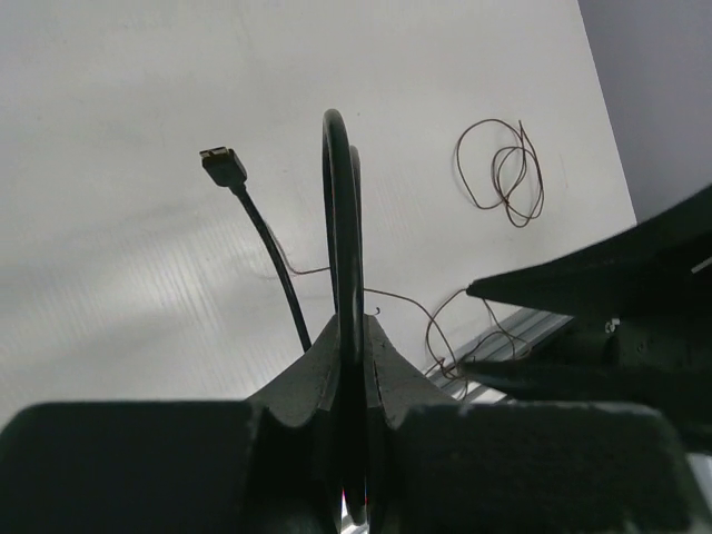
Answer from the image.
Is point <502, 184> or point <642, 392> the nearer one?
point <642, 392>
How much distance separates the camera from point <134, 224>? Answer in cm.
about 31.9 centimetres
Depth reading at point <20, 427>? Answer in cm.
about 3.3 centimetres
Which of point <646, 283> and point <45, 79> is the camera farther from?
point <45, 79>
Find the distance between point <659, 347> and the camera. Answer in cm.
about 19.8 centimetres
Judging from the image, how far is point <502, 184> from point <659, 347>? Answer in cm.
about 34.6 centimetres
